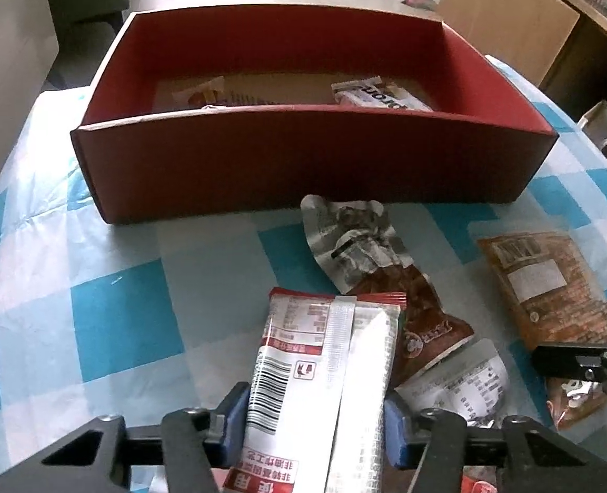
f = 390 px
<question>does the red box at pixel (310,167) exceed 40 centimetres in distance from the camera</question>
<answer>Nope.</answer>
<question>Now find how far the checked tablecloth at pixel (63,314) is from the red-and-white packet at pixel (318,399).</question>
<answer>Approximately 14.1 centimetres.</answer>
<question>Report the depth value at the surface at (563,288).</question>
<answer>Approximately 19.1 centimetres.</answer>
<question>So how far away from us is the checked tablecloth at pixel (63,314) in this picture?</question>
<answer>Approximately 17.4 centimetres.</answer>
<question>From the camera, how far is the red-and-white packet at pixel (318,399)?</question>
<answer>Approximately 12.8 centimetres.</answer>
